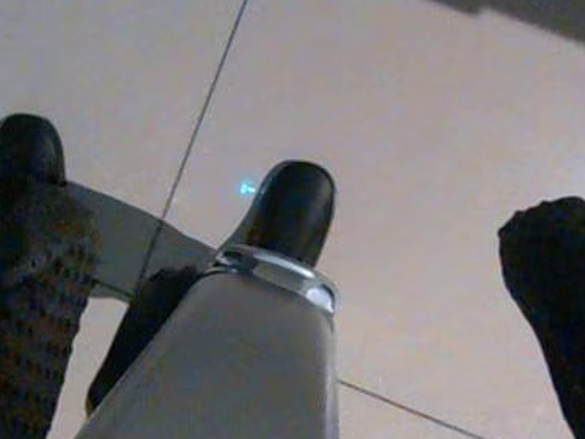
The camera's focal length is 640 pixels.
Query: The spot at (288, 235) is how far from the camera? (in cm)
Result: 56.5 centimeters
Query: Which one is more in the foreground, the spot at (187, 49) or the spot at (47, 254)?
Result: The spot at (47, 254)
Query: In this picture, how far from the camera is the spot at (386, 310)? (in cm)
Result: 60.8 centimeters
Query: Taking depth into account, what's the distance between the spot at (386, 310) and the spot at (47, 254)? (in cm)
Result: 54.8 centimeters
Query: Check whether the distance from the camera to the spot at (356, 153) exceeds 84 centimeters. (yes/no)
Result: No
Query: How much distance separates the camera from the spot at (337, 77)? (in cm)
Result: 58.5 centimeters
